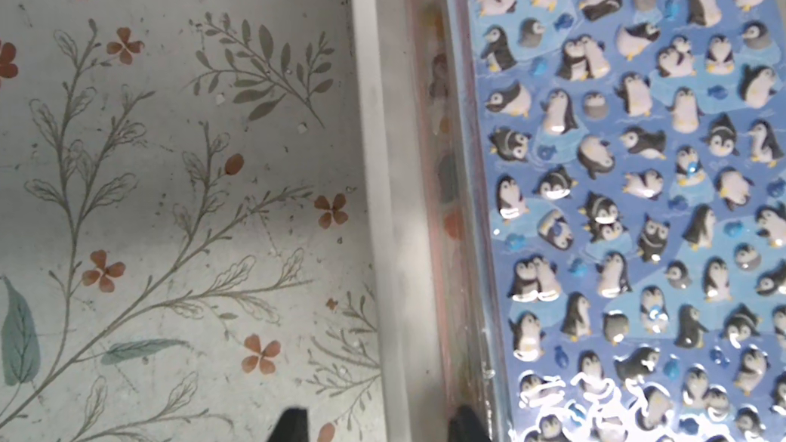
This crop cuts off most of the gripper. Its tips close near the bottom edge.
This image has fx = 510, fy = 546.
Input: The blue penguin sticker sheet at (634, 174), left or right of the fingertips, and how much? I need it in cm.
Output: right 7.3 centimetres
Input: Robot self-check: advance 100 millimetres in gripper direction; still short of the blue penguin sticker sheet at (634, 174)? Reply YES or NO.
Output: NO
